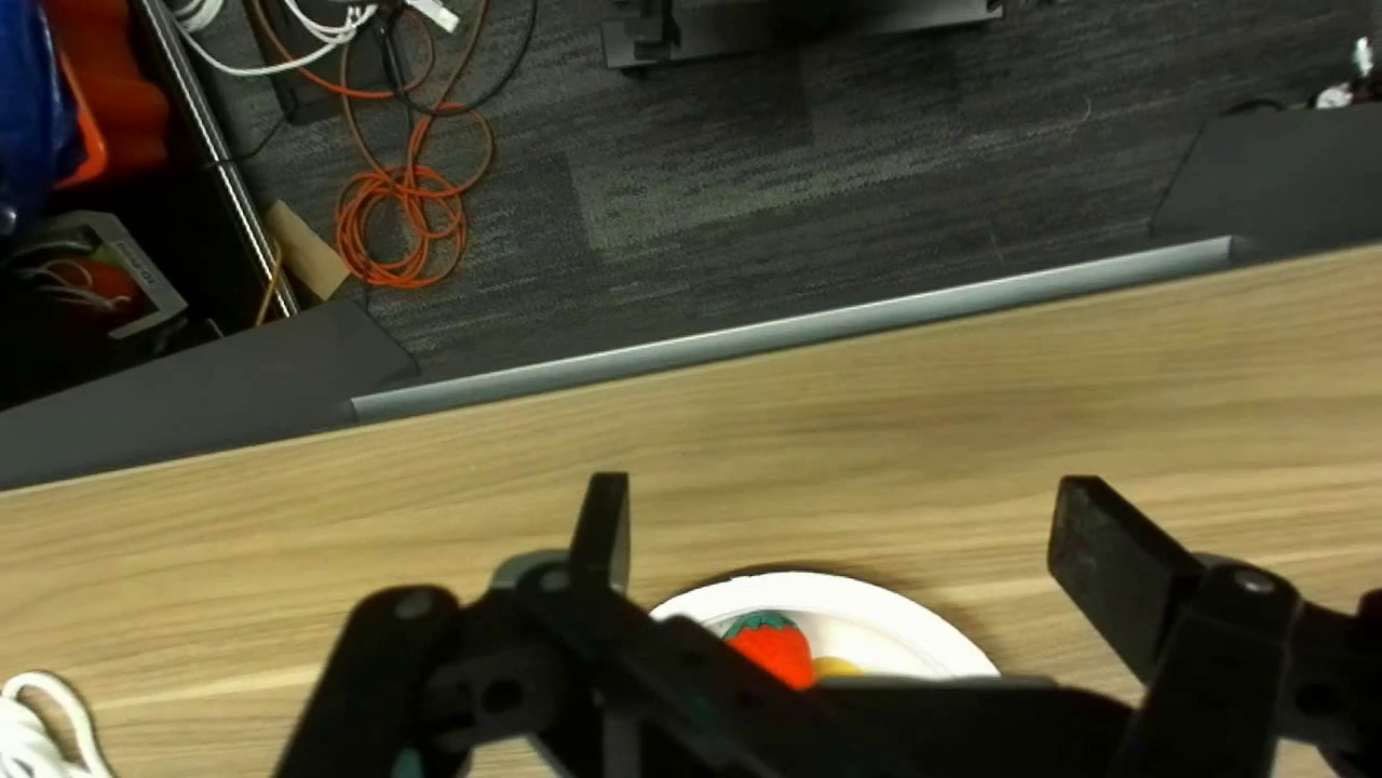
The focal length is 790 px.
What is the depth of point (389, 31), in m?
1.355
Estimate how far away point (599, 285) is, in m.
1.444
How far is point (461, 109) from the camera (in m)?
1.383
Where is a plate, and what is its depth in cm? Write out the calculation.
Location: (866, 625)
Opposite edges: (705, 586), (989, 660)
Size in pixels = sqrt((989 - 705)**2 + (660 - 586)**2) = 293 px
True size ~ 13.1 cm
Distance from the camera = focal length * true size / size in pixels = 790 * 13.1 / 293 = 35.3 cm
